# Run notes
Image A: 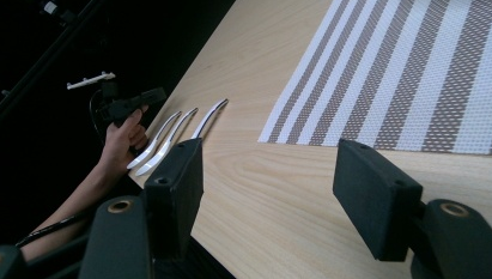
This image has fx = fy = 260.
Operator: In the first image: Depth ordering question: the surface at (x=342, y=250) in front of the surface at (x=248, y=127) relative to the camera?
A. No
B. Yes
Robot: B. Yes
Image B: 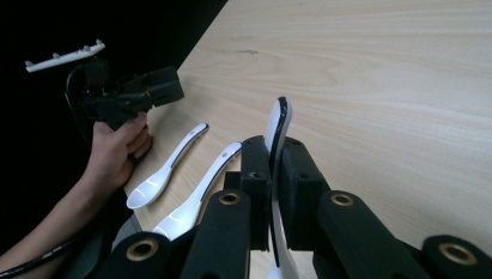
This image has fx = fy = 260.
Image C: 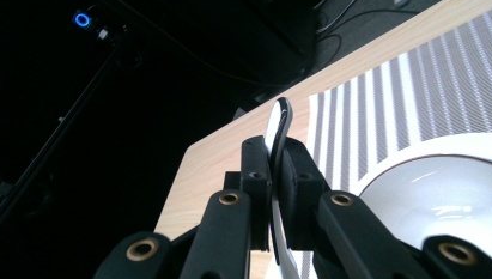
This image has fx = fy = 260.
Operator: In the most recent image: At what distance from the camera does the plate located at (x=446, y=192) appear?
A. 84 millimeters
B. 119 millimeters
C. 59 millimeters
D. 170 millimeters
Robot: D. 170 millimeters
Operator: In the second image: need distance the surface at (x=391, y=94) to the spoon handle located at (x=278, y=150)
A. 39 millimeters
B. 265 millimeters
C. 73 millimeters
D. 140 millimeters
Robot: D. 140 millimeters
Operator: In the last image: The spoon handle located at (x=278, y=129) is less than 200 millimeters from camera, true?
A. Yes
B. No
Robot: A. Yes
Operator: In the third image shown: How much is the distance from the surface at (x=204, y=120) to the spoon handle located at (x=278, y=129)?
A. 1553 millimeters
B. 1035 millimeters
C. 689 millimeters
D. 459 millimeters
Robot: A. 1553 millimeters
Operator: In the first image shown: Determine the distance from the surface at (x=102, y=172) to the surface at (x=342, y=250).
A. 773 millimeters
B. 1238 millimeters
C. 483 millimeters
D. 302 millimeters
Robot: C. 483 millimeters
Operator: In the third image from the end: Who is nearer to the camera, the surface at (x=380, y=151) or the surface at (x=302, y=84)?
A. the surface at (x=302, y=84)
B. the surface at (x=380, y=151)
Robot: B. the surface at (x=380, y=151)
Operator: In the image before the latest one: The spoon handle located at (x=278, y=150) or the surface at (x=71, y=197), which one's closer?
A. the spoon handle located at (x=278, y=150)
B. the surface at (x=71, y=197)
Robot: A. the spoon handle located at (x=278, y=150)
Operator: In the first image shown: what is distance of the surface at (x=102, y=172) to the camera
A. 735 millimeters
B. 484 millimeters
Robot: B. 484 millimeters
